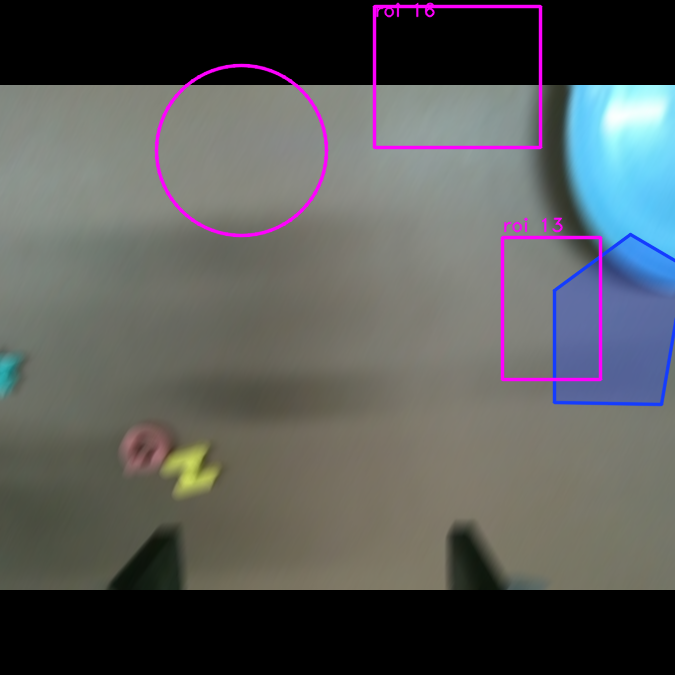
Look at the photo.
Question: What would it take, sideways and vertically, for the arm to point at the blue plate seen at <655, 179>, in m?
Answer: 0.188 m to the right, 0.156 m up

